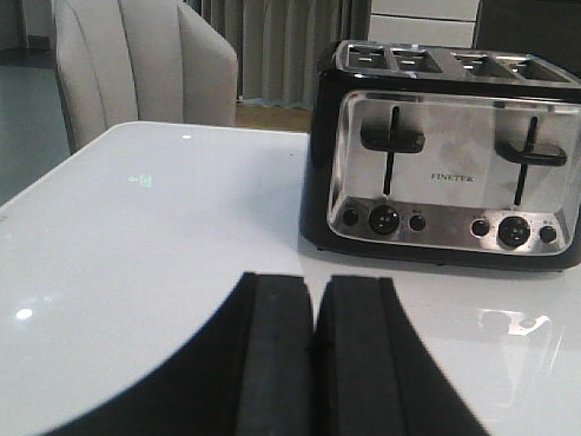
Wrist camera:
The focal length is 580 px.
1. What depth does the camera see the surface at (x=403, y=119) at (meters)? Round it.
Approximately 0.48m.
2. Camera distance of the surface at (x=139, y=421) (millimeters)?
The surface at (x=139, y=421) sits about 69mm away.
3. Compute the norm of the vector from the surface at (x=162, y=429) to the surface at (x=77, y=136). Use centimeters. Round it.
Roughly 148cm in a straight line.
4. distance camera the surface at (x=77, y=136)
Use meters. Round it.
About 1.44m.
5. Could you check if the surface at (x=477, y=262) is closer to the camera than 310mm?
no
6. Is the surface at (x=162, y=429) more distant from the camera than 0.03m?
yes
